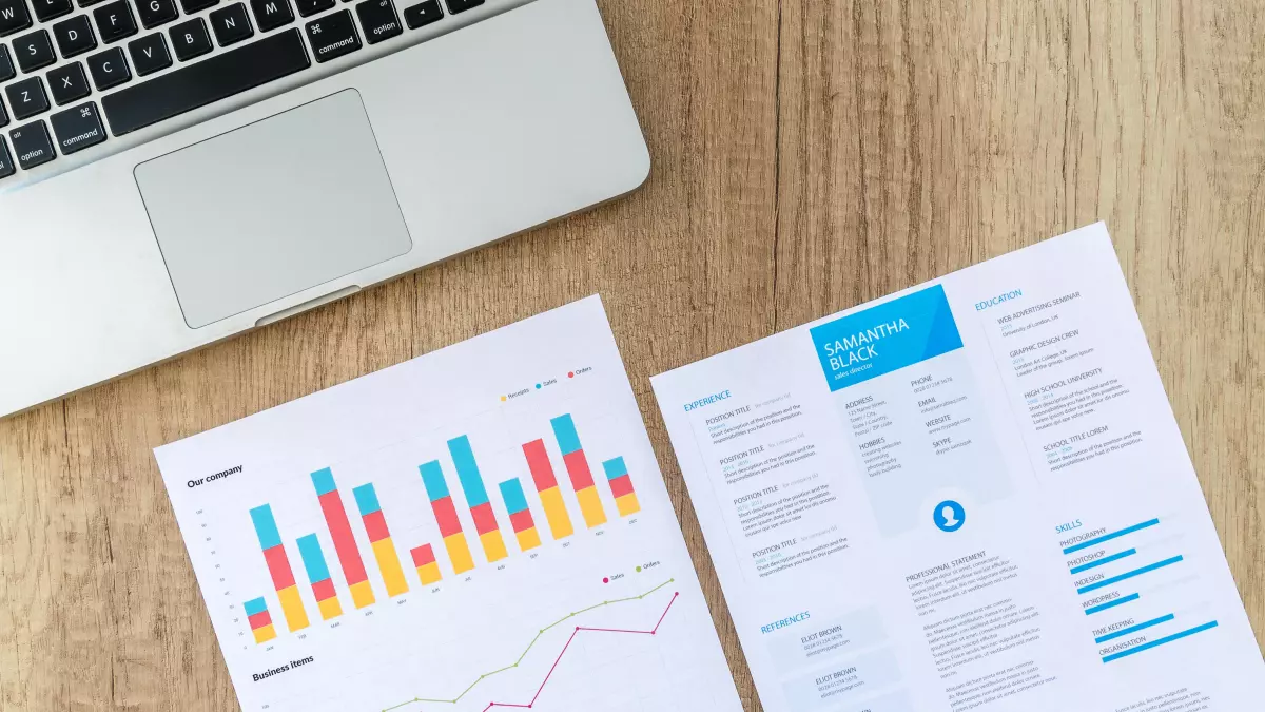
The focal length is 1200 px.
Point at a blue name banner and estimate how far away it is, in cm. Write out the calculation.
Location: (886, 338)
Edges: (821, 360), (951, 315)
Apparent size = √((951 − 821)² + (360 − 315)²) = 138 px
True size ≈ 6.2 cm
Depth = focal length × true size / apparent size = 1200 × 6.2 / 138 = 53.9 cm
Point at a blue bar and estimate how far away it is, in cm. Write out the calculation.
Location: (1160, 641)
Edges: (1103, 660), (1215, 623)
Apparent size = √((1215 − 1103)² + (660 − 623)²) = 118 px
True size ≈ 5.3 cm
Depth = focal length × true size / apparent size = 1200 × 5.3 / 118 = 53.9 cm
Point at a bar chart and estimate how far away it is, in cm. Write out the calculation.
Location: (441, 520)
Edges: (270, 573), (626, 466)
Apparent size = √((626 − 270)² + (573 − 466)²) = 372 px
True size ≈ 16.9 cm
Depth = focal length × true size / apparent size = 1200 × 16.9 / 372 = 54.5 cm
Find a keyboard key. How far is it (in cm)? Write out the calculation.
Location: (205, 81)
Edges: (106, 117), (304, 49)
Apparent size = √((304 − 106)² + (117 − 49)²) = 209 px
True size ≈ 8.9 cm
Depth = focal length × true size / apparent size = 1200 × 8.9 / 209 = 51.1 cm
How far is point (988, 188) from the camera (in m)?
0.54
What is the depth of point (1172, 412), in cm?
53.7
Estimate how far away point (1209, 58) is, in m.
0.54
